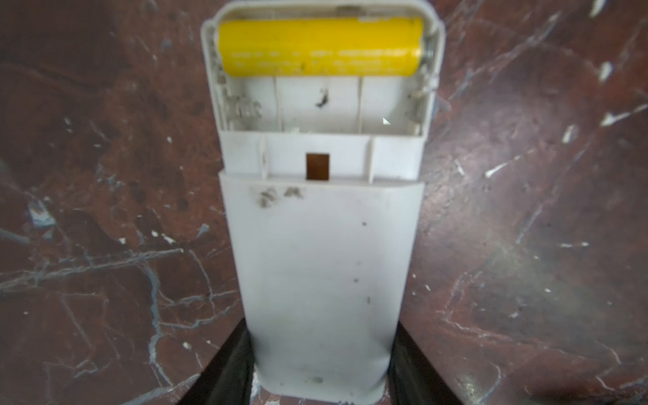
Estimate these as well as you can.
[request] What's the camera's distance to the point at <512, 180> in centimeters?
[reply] approx. 6.8 centimeters
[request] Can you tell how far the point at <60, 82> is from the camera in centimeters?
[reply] approx. 7.0 centimeters
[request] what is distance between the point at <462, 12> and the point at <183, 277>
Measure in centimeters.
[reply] approx. 12.5 centimeters
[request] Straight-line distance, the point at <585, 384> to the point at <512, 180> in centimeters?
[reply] approx. 10.3 centimeters
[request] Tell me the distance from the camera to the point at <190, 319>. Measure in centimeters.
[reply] approx. 10.6 centimeters
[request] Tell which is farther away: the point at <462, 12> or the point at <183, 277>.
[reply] the point at <183, 277>
